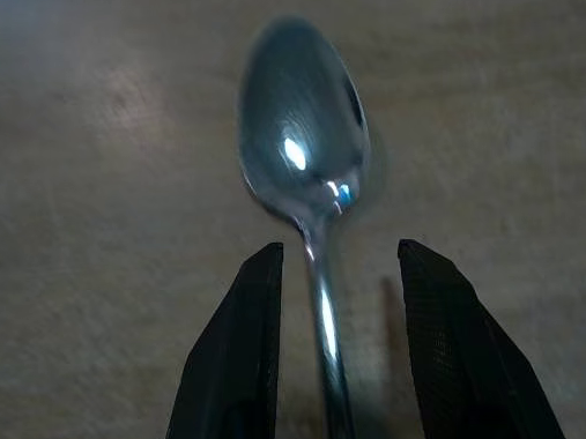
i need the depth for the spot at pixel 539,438 63 millimetres
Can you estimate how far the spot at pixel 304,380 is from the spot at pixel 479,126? 94 millimetres
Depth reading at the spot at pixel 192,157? 153 millimetres
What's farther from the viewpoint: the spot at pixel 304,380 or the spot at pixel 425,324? the spot at pixel 304,380
